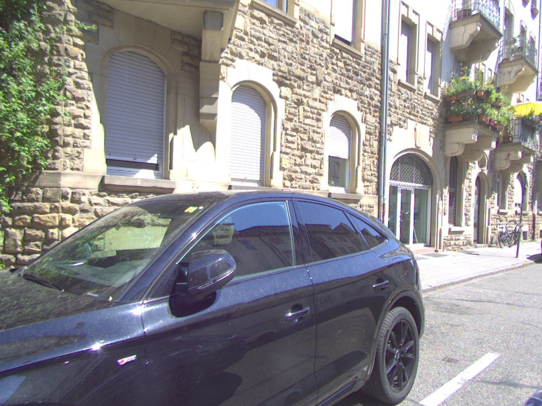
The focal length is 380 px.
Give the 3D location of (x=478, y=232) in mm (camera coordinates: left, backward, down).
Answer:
(-9183, -17834, 1279)

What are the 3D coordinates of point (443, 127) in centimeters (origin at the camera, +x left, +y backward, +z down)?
(-616, -1430, -261)

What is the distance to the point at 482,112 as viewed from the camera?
13.9m

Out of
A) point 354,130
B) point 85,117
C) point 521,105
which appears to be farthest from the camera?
point 521,105

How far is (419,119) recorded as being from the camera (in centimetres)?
1283

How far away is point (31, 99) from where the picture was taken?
16.6ft

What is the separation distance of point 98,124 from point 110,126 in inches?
13.9

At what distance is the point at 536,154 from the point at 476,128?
1224cm

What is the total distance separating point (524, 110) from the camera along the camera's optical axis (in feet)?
58.2

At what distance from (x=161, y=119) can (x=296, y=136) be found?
3294 millimetres

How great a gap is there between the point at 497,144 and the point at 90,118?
18.3 metres

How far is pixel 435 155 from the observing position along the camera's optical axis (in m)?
13.7

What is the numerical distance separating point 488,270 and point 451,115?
5.91 metres

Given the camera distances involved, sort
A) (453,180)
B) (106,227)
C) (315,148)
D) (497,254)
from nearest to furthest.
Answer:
(106,227)
(315,148)
(497,254)
(453,180)

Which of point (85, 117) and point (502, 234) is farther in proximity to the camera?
point (502, 234)

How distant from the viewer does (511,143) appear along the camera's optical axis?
1801 cm

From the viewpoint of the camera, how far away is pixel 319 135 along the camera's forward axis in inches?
364

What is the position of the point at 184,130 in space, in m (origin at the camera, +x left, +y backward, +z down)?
(1.53, -6.60, -1.22)

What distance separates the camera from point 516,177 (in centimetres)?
2042

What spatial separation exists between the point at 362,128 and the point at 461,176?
7.46m

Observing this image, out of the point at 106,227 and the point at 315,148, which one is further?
the point at 315,148

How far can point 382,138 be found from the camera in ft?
37.0

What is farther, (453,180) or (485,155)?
(485,155)
